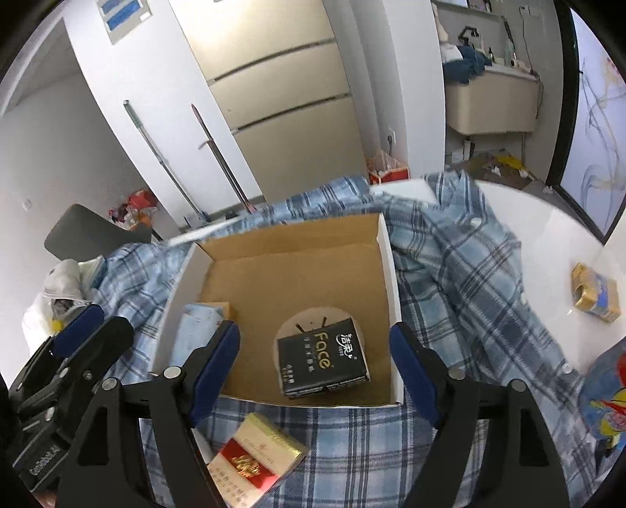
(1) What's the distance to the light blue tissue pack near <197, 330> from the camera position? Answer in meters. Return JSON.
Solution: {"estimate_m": 0.201}
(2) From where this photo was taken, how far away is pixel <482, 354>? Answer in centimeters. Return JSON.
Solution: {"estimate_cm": 14.9}
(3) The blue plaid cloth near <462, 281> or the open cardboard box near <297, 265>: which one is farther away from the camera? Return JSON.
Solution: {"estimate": "open cardboard box"}
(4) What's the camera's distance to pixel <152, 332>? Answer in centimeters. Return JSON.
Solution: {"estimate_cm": 26.8}
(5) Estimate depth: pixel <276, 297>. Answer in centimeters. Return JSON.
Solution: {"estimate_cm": 26.1}
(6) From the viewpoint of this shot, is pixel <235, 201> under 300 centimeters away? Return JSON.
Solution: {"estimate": true}
